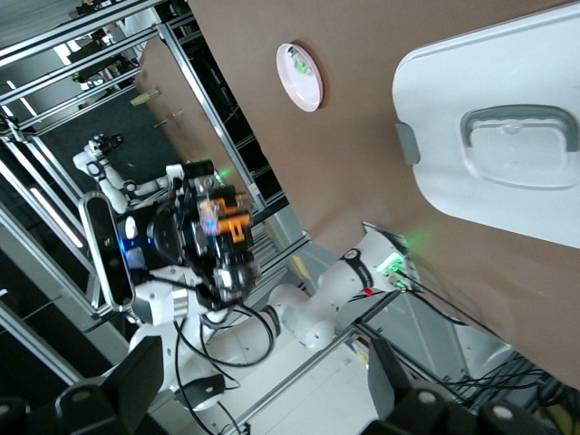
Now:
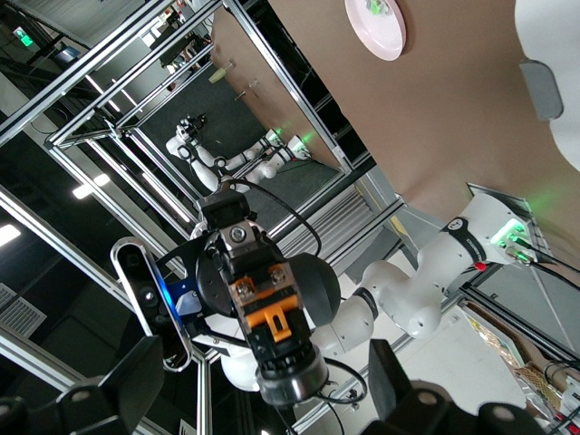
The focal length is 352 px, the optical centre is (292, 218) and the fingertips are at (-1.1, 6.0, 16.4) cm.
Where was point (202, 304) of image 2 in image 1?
[148, 258]
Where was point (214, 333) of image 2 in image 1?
[158, 278]
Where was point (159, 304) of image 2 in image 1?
[115, 250]
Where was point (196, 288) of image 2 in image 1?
[144, 244]
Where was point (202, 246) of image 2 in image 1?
[154, 212]
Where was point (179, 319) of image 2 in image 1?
[128, 268]
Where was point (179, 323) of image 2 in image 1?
[128, 272]
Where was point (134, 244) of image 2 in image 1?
[102, 198]
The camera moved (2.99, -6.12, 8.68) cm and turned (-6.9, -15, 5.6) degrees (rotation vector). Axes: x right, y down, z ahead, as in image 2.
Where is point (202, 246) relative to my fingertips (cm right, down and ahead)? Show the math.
Same point in image 1: (154, 212)
Lens distortion: small
Without the rotation = (154, 212) rotated by (6.9, 15, -5.6) degrees = (250, 179)
Disparity in y = 179 − 246 = -67 px
Pixels from centre = 179 − 218 = -39 px
Depth = (focal length × move down − pixels from centre × move ahead) ÷ disparity = (352 × (-6.12) − (-39) × 8.68) ÷ (-67) = (-2154.24 − (-338.52)) ÷ (-67) = -1815.72 ÷ (-67) = 27.1 cm
Right of the camera = (x − centre x) × depth ÷ focal length = (202 − 292) × 27.1 ÷ 352 = -6.9 cm
Down from the camera = (y − centre y) × depth ÷ focal length = (246 − 218) × 27.1 ÷ 352 = 2.2 cm
Offset = (right, down, depth) − fingertips = (-6.9, 2.2, 27.1) − (-1.1, 6.0, 16.4) = (-5.8, -3.8, 10.7) cm
Between the fingers? no
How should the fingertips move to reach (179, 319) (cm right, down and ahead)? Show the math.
Same point in image 1: (128, 268)
Lens distortion: small
Without the rotation = (128, 268) rotated by (6.9, 15, -5.6) degrees = (234, 233)
Disparity in y = 233 − 319 = -86 px
Pixels from centre = 233 − 218 = 15 px
Depth = (focal length × move down − pixels from centre × move ahead) ÷ disparity = (352 × (-6.12) − 15 × 8.68) ÷ (-86) = (-2154.24 − 130.2) ÷ (-86) = -2284.44 ÷ (-86) = 26.6 cm
Right of the camera = (x − centre x) × depth ÷ focal length = (179 − 292) × 26.6 ÷ 352 = -8.5 cm
Down from the camera = (y − centre y) × depth ÷ focal length = (319 − 218) × 26.6 ÷ 352 = 7.6 cm
Offset = (right, down, depth) − fingertips = (-8.5, 7.6, 26.6) − (-1.1, 6.0, 16.4) = (-7.4, 1.6, 10.2) cm
Between the fingers? no
